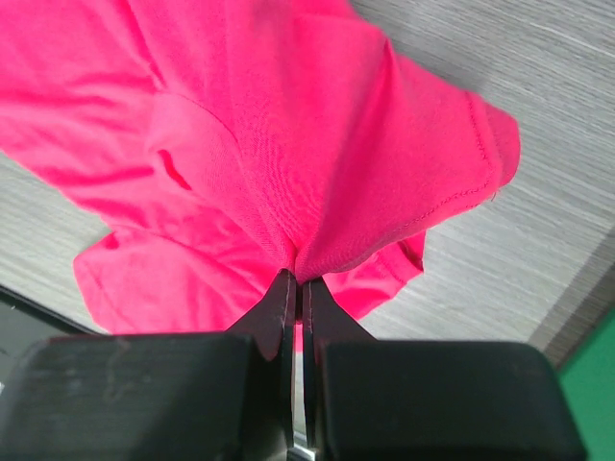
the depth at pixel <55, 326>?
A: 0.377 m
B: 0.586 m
A
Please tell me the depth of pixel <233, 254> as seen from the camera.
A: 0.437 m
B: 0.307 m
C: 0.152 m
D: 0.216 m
B
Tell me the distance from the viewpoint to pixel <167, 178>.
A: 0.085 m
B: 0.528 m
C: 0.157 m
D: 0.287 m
D
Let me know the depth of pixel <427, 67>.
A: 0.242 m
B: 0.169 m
A
